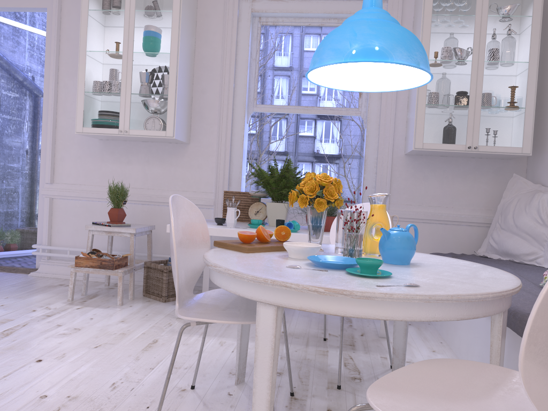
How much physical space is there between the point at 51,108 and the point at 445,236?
11.6ft

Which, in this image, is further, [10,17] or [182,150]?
[10,17]

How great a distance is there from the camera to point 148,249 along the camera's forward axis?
12.8 ft

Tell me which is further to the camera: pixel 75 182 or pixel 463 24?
pixel 75 182

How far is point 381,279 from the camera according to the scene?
144cm

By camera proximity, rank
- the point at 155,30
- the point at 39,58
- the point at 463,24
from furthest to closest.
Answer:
1. the point at 39,58
2. the point at 155,30
3. the point at 463,24

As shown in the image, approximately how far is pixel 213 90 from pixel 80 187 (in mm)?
1456

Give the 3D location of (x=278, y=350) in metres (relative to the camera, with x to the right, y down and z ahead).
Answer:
(0.01, 0.42, 1.38)

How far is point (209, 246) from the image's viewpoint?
1992 mm

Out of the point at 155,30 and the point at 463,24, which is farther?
the point at 155,30

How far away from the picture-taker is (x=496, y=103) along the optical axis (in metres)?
3.38

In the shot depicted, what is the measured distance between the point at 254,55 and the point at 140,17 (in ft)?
3.21

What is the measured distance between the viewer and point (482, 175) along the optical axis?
3.78 meters

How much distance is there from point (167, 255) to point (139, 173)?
29.6 inches

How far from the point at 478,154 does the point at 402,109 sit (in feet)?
2.28

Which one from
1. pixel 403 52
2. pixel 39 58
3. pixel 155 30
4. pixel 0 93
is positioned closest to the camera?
pixel 403 52

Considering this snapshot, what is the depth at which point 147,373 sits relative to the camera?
2192 millimetres

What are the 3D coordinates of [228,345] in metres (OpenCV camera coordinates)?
(-0.25, 0.78, 2.64)

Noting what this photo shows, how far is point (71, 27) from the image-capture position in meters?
4.16

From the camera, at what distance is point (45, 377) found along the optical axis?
6.85ft

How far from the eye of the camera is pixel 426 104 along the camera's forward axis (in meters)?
3.43

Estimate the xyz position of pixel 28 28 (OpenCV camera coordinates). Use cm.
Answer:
(-256, -185, 495)

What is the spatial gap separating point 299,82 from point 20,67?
3.00 metres
